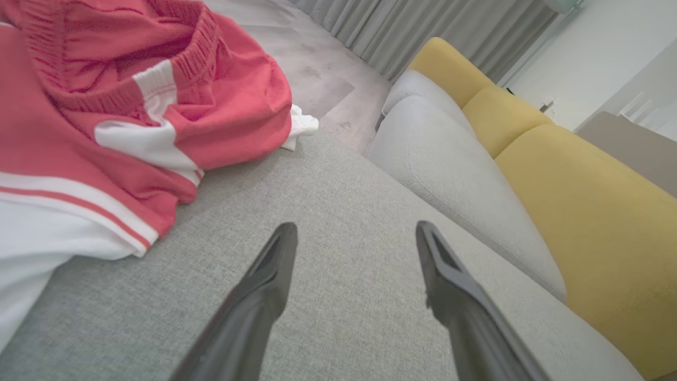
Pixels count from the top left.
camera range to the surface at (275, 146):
26 cm
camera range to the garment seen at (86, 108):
15 cm
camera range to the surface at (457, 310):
7 cm
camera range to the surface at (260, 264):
8 cm
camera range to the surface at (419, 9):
317 cm
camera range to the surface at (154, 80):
16 cm
